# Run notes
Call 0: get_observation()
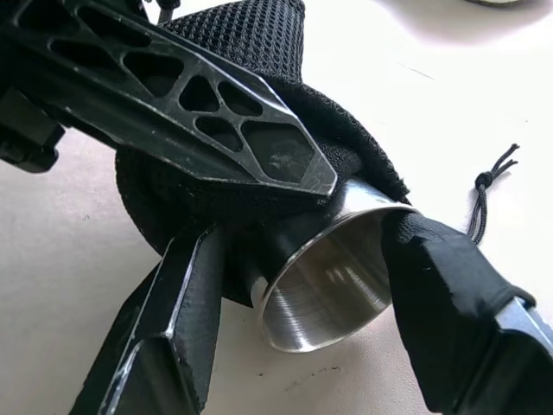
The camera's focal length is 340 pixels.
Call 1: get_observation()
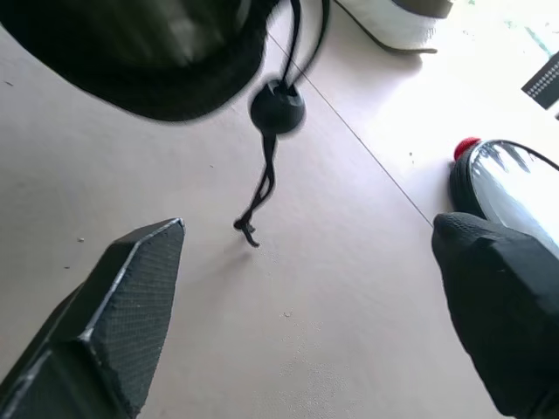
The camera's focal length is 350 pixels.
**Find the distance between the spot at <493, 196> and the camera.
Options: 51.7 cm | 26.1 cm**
26.1 cm

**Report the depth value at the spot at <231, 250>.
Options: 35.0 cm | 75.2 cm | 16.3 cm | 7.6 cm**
16.3 cm

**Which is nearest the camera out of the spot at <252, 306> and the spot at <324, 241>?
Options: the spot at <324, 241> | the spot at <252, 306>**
the spot at <252, 306>

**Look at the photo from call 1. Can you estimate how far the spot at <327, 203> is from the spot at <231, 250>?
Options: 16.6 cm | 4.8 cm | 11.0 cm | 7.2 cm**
7.2 cm

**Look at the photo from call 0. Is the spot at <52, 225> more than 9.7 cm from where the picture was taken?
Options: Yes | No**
Yes

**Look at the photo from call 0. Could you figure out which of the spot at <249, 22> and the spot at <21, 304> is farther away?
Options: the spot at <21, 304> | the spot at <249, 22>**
the spot at <21, 304>

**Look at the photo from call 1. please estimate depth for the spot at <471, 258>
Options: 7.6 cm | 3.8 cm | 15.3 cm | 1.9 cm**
7.6 cm

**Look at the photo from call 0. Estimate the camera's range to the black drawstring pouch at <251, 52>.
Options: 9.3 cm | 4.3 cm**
9.3 cm

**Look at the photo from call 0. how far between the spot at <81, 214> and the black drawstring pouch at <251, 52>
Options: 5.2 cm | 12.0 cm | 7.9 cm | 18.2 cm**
12.0 cm

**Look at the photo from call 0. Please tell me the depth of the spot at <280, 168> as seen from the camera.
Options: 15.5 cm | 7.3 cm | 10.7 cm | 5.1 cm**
7.3 cm

